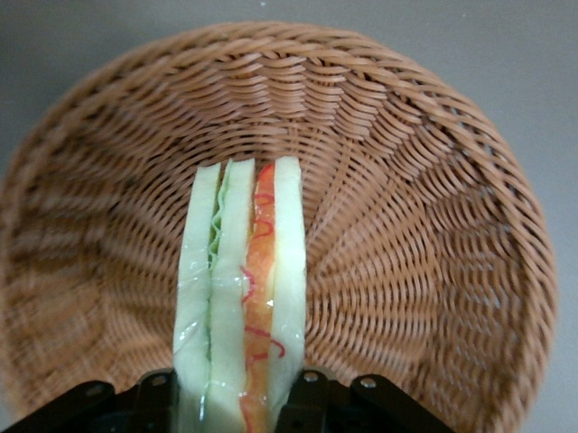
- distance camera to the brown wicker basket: 8 inches.
